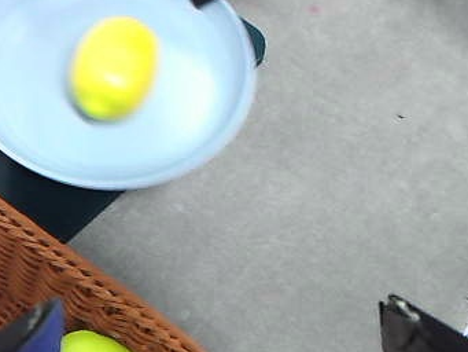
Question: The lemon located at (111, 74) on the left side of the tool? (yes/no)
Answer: yes

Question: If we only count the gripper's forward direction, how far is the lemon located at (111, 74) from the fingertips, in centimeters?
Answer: 34.2 centimeters

